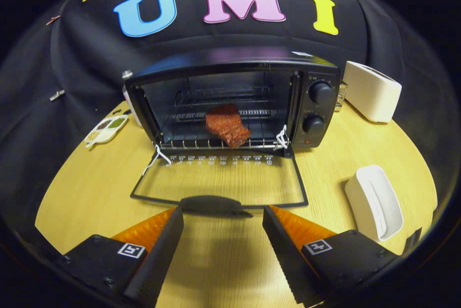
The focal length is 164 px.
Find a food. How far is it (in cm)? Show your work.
Location: (227, 126)
Edge pixels: (213, 134), (241, 119)
Size in the image = √((241 - 213)² + (134 - 119)²) = 32 px
Real size ≈ 5.2 cm
Distance from the camera = focal length · real size / size in the image = 164 · 5.2 / 32 = 26.7 cm
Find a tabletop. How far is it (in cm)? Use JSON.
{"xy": [215, 258], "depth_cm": 16.7}
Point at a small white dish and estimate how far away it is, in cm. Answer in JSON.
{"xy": [106, 130], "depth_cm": 44.5}
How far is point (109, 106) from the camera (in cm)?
70.9
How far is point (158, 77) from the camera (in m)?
0.207
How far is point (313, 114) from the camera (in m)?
0.226
